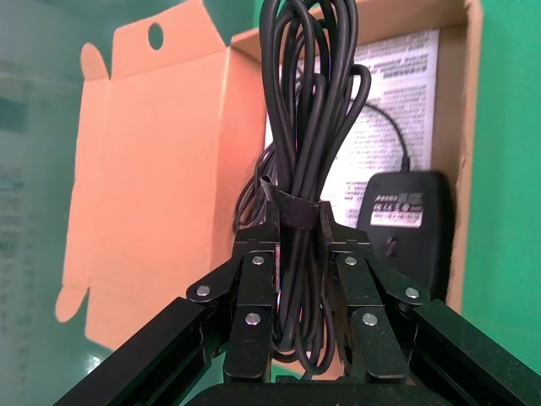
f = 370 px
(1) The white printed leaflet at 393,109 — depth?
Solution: approx. 24.2 cm
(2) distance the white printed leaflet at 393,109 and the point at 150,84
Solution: approx. 20.3 cm
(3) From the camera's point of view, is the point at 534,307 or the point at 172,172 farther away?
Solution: the point at 172,172
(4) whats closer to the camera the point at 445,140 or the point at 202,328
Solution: the point at 202,328
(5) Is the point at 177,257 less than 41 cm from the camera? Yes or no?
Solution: yes
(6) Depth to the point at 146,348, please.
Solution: approx. 8.6 cm
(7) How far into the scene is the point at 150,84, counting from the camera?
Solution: approx. 31.7 cm
